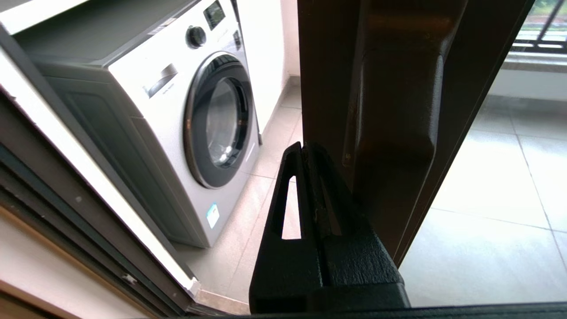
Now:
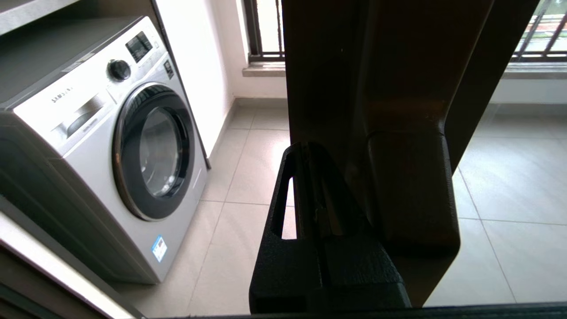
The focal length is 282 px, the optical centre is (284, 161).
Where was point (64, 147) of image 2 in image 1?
[145, 107]
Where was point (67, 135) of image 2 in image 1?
[149, 96]
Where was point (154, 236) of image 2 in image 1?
[210, 203]
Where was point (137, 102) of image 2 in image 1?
[208, 70]
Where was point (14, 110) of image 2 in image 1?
[109, 67]
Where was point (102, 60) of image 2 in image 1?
[181, 25]
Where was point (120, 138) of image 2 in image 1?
[192, 105]
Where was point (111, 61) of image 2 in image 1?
[190, 27]
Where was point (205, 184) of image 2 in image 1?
[256, 159]
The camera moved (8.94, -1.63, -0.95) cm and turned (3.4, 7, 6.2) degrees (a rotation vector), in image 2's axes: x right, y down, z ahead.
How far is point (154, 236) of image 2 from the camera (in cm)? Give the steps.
Match in image 1: (210, 203)
Lens distortion: small
Corrected for the turn = (210, 203) rotated by (-3.4, -7, -6.2) degrees = (177, 232)
Shift in x = 177 - 154 = 23 px
Pixels from centre = 177 - 284 = -107 px
Depth = (focal length * move right - pixels from centre * move ahead) / shift = (282 * 8.94 - (-107) * (-0.95)) / 23 = (2521.08 - 101.65) / 23 = 2419.43 / 23 = 105.2 cm
